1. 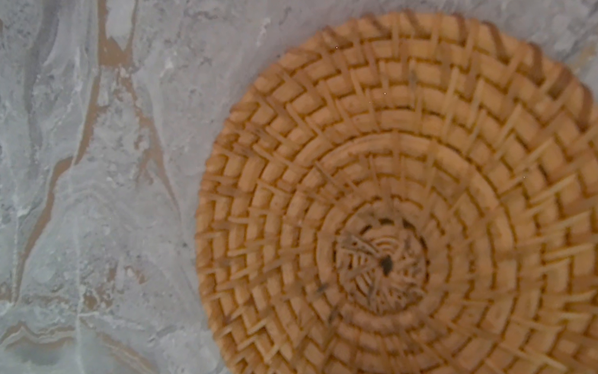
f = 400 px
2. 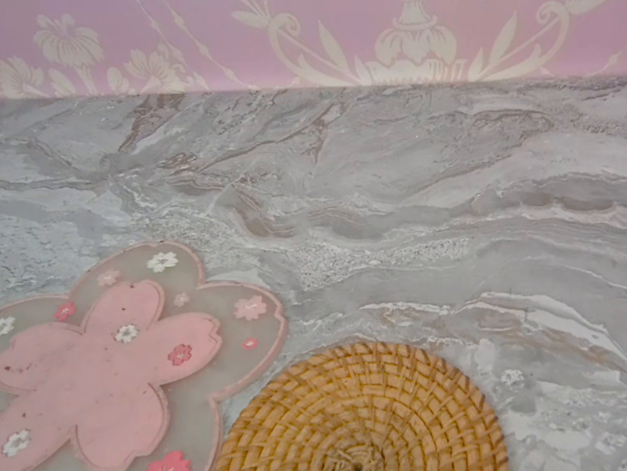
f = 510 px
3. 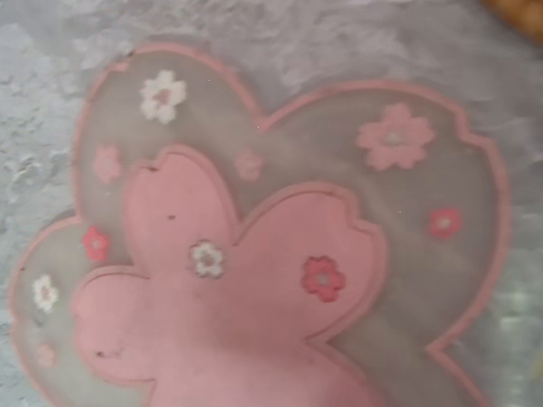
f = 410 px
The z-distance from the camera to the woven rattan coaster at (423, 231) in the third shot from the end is 3.5 in.
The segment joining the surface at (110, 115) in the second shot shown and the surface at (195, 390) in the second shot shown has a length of 10.5 in.
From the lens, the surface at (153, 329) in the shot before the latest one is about 10.1 in away.
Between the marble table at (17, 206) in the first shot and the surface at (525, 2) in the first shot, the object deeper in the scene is the marble table at (17, 206) in the first shot.
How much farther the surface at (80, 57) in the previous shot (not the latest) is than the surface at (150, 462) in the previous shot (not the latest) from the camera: 11.2 in.
